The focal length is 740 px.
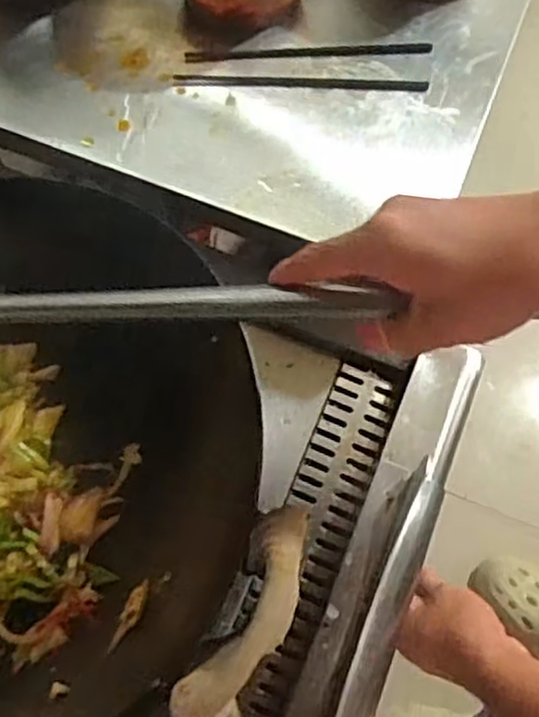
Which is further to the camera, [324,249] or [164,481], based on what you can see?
[164,481]

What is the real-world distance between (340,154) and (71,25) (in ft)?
0.953

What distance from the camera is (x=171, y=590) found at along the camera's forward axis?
19.56 inches

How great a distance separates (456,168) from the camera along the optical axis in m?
0.678

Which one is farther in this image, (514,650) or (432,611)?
(432,611)

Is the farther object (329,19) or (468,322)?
(329,19)

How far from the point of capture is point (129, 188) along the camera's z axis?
0.644 m

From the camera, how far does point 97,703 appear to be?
461 millimetres

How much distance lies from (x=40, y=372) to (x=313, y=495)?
0.253 meters

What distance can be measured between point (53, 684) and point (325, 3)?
2.130ft

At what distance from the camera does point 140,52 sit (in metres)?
0.693

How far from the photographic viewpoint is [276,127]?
662 millimetres

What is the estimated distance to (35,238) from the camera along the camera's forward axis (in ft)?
1.868

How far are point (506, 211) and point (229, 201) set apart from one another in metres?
0.334

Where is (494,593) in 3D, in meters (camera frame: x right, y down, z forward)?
(0.371, 0.385, 1.240)

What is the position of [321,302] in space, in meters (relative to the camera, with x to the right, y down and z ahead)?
(0.028, -0.031, 0.401)

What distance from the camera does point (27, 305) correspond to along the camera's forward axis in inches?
17.63

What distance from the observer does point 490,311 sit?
348mm

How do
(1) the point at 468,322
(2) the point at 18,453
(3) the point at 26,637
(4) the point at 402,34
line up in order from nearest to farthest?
(1) the point at 468,322 → (3) the point at 26,637 → (2) the point at 18,453 → (4) the point at 402,34

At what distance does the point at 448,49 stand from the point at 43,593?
1.958 feet

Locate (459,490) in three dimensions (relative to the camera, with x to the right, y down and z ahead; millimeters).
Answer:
(347, 237, 1355)

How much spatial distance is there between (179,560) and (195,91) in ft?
1.353

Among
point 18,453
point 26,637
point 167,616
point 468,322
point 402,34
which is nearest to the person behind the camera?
point 468,322
